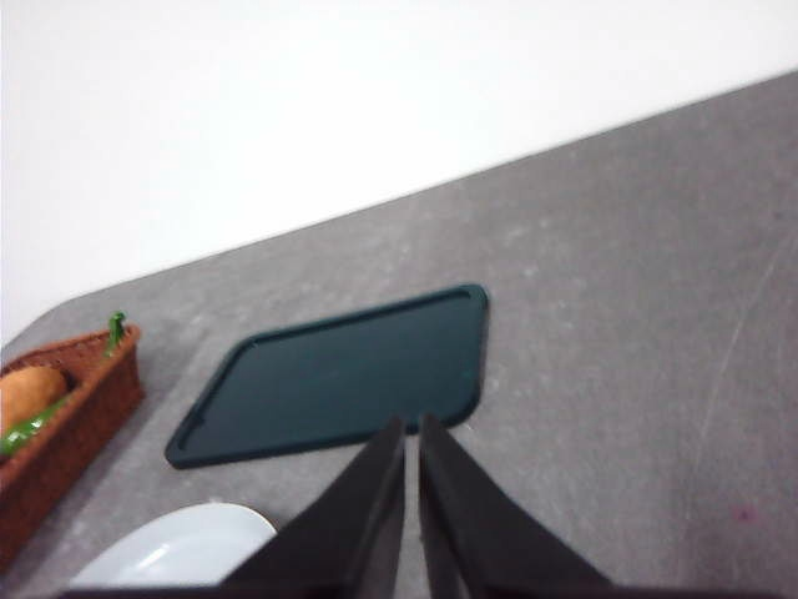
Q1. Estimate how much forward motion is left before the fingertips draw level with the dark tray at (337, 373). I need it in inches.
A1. 12.1 in.

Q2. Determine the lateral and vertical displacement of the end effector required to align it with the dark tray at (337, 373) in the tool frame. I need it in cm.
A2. 6.0 cm left; 15.5 cm down.

